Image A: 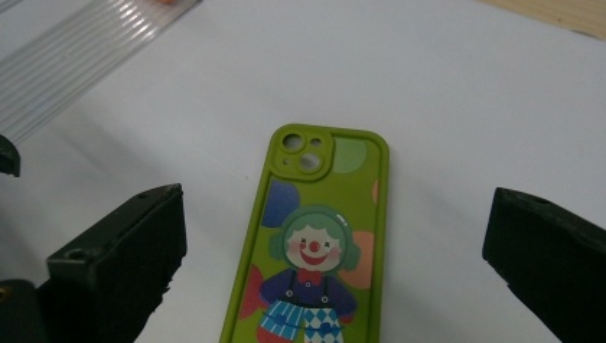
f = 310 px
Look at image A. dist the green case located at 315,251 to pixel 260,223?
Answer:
35 millimeters
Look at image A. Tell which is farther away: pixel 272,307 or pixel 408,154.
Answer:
pixel 408,154
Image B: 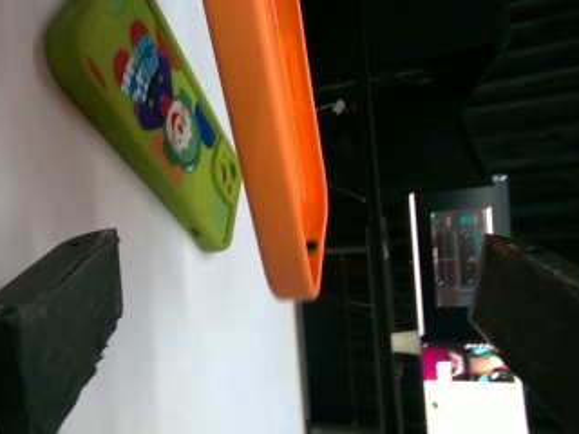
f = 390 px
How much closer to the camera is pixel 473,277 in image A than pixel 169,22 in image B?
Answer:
58 millimeters
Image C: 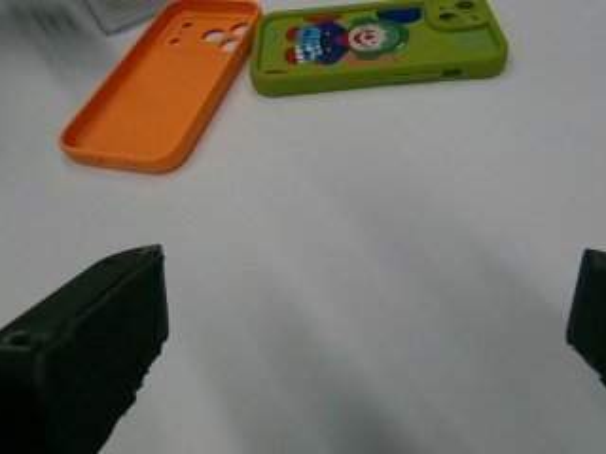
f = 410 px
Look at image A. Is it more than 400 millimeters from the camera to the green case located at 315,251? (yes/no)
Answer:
no
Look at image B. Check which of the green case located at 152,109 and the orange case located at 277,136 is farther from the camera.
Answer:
the green case
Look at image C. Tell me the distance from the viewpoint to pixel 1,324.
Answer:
186 millimeters
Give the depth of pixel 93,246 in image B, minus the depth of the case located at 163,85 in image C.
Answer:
-189 millimeters
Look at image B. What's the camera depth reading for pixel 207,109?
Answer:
234 millimeters
